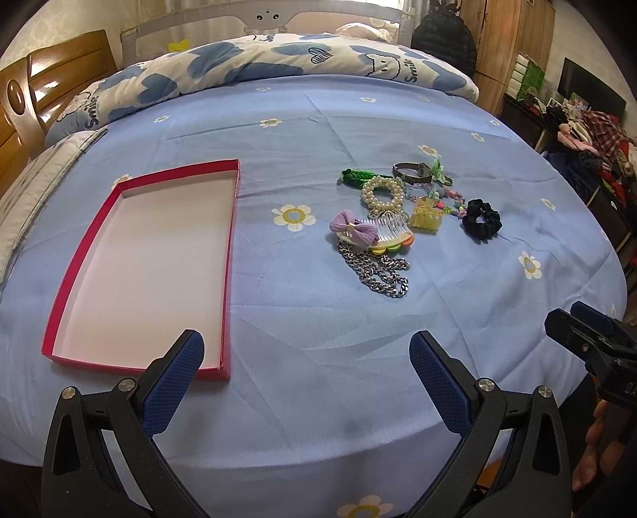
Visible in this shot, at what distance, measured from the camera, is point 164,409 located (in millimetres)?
65

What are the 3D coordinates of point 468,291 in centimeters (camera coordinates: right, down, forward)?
(16.7, 3.0, 21.4)

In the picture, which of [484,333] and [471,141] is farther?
[471,141]

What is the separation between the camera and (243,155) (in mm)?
370

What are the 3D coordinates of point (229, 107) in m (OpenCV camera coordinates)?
(-0.199, -0.398, 0.520)

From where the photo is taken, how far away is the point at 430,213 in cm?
25.7

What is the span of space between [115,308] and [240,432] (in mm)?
174

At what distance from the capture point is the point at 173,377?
0.252 feet

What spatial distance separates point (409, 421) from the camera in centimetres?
14.1

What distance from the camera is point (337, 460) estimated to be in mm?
126

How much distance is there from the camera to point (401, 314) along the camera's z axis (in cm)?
20.1

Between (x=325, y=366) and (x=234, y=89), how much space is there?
0.834m

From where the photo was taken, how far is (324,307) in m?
0.207

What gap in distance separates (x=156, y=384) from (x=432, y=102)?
102.6 centimetres

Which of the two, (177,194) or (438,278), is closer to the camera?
(438,278)

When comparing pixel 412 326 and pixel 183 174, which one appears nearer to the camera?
pixel 412 326

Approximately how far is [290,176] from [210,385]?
278 mm
